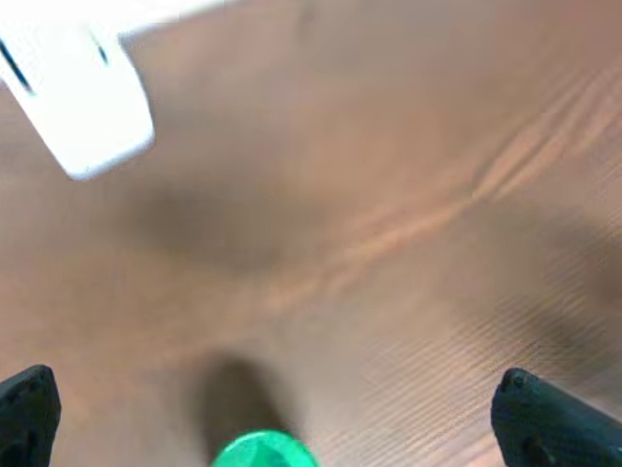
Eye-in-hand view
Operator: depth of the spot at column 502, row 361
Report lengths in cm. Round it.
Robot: 39 cm
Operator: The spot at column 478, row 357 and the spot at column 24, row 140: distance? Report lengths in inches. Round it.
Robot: 18 in
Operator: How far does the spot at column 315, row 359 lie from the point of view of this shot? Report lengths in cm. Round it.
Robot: 37 cm
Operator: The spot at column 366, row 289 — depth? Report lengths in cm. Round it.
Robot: 39 cm
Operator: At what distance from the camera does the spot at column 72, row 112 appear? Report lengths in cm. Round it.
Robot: 36 cm
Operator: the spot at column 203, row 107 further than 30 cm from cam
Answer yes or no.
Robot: Yes
